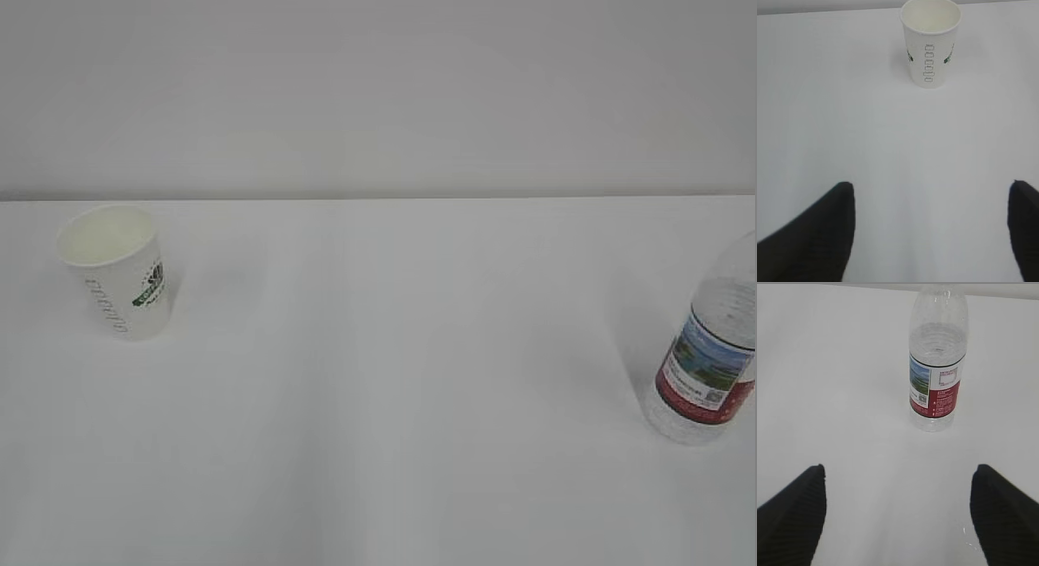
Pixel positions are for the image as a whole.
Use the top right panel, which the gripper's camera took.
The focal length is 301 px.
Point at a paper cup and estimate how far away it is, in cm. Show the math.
Pixel: (930, 41)
Opposite edges: (905, 42), (954, 42)
Span in the image = 954 − 905 = 49 px
Physical span ≈ 6.9 cm
Distance from the camera = focal length × physical span ÷ span in the image = 301 × 6.9 ÷ 49 = 42.4 cm
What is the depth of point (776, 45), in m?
0.547
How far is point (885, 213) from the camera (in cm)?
35.7
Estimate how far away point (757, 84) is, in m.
0.486
